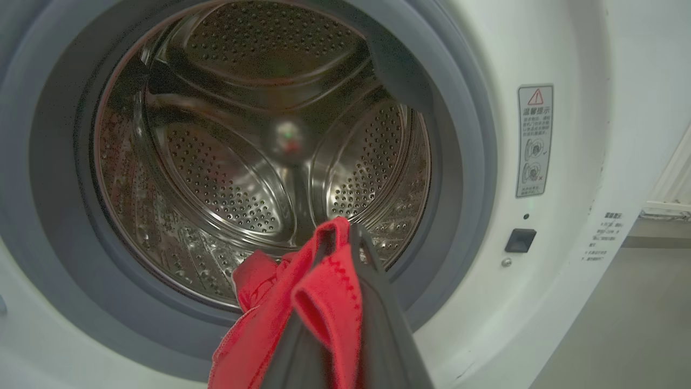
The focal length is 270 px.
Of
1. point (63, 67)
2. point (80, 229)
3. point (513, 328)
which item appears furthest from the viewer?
point (513, 328)

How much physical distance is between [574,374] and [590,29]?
0.828m

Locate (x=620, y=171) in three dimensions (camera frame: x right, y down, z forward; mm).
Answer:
(202, -12, 184)

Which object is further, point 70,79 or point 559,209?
point 559,209

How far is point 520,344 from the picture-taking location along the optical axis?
24.5 centimetres

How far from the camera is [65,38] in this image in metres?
0.118

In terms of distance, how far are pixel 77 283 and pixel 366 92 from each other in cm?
40.8

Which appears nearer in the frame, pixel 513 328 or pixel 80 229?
pixel 80 229

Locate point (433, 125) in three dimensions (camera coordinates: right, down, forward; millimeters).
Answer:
(62, -44, 186)

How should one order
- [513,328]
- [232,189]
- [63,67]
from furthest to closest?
[232,189] > [513,328] > [63,67]

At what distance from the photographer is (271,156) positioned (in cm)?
46.8

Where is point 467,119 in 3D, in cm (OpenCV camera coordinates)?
(7.8, -4.4, 16.7)

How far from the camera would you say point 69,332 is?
0.182m

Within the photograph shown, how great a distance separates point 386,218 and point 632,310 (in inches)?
40.36

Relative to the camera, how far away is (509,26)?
0.491ft

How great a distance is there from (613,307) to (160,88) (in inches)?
54.89

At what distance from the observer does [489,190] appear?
0.628 ft

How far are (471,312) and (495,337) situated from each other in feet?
0.121

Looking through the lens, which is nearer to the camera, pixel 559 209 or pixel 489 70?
pixel 489 70

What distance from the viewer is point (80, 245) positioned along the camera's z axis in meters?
0.182

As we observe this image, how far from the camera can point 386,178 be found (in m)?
0.517

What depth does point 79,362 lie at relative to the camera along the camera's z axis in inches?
7.61

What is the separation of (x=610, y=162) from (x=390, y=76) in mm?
169
